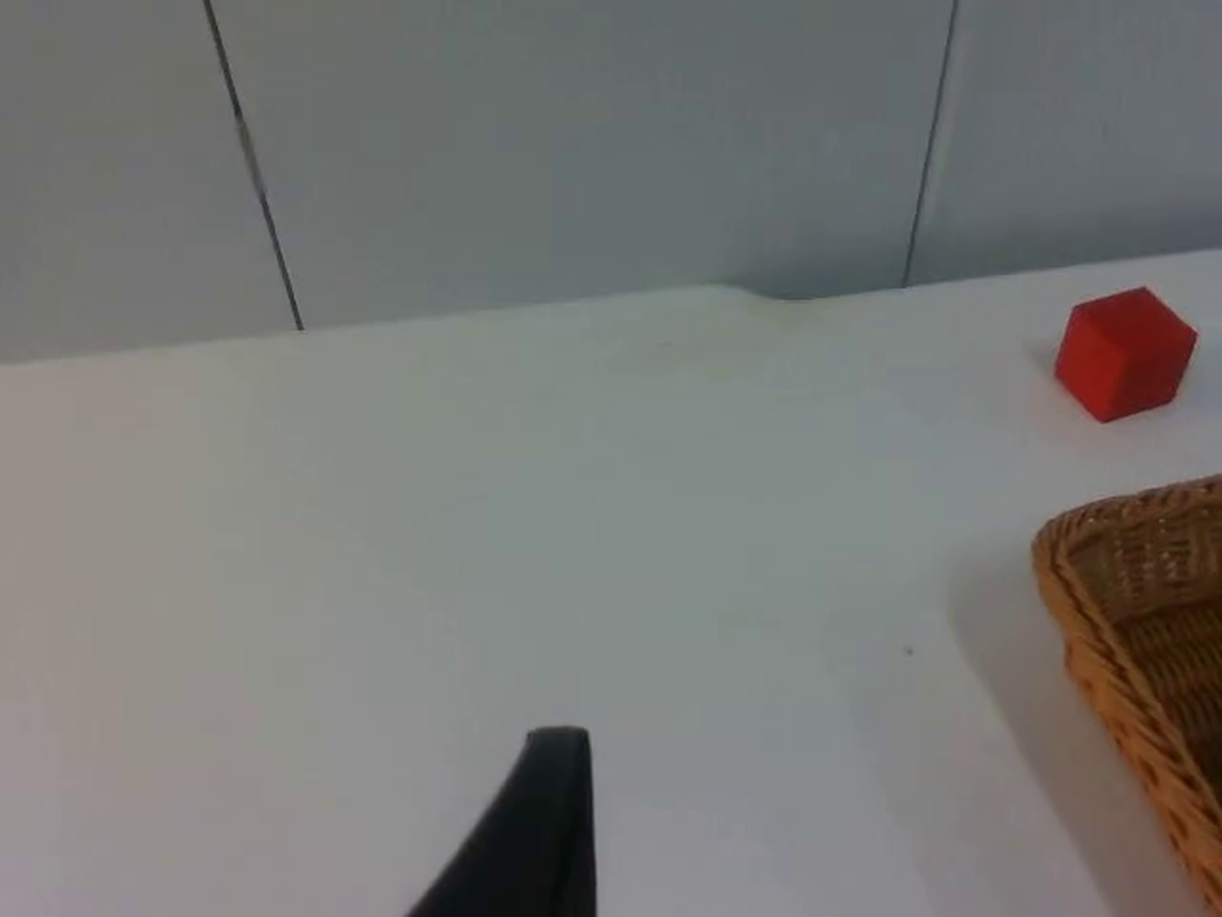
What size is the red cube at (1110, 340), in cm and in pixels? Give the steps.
True size ≈ 7.6 cm
Endpoints: (1076, 306), (1170, 400)
Size in pixels = √((1170 − 1076)² + (400 − 306)²) = 133 px
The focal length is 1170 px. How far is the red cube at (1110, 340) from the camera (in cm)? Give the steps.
Depth = focal length × true size ÷ size in pixels = 1170 × 7.6 ÷ 133 = 66.9 cm
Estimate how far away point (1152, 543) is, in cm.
52.7
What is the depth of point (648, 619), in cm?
57.1
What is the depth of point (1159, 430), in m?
0.655
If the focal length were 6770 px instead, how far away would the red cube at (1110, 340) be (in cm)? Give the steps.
Depth = focal length × true size ÷ size in pixels = 6770 × 7.6 ÷ 133 = 386.9 cm
